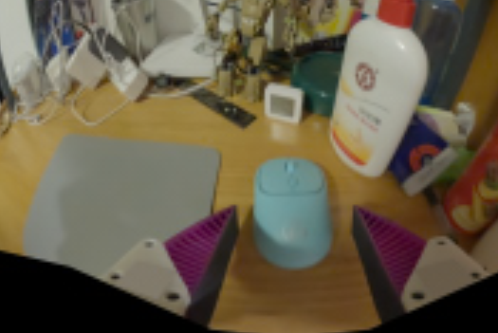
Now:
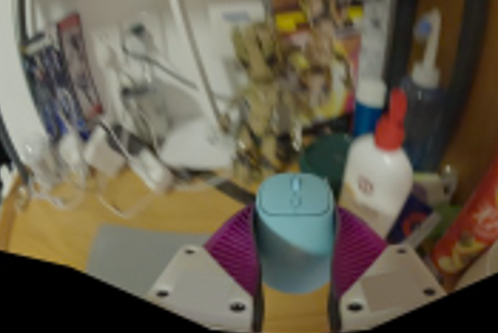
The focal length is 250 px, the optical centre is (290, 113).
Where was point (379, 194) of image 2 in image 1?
[384, 87]
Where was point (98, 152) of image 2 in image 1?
[78, 58]
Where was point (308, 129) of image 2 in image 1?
[306, 45]
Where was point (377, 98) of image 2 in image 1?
hidden
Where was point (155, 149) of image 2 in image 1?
[137, 58]
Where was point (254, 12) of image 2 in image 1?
out of view
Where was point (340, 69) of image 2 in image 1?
out of view
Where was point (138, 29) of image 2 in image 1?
out of view
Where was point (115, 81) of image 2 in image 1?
out of view
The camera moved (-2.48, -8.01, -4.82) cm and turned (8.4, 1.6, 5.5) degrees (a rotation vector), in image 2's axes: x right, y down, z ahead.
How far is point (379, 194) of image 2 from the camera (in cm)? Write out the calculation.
Match in image 1: (384, 87)
Lens distortion: too large to triangulate
Depth ≈ 23.0 cm
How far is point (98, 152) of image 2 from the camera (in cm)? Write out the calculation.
Match in image 1: (78, 58)
Lens distortion: too large to triangulate
Depth ≈ 33.5 cm
